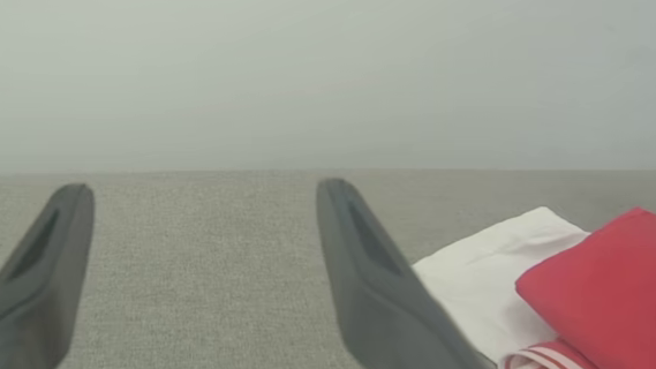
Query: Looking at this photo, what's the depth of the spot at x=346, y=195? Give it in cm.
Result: 10.1 cm
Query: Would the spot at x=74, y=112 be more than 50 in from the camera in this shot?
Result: no
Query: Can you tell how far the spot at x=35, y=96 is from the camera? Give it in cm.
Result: 59.3 cm
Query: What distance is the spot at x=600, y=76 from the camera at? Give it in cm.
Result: 74.8 cm
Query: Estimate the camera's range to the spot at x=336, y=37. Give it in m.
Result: 0.643 m
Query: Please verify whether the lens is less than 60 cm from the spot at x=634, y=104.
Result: no
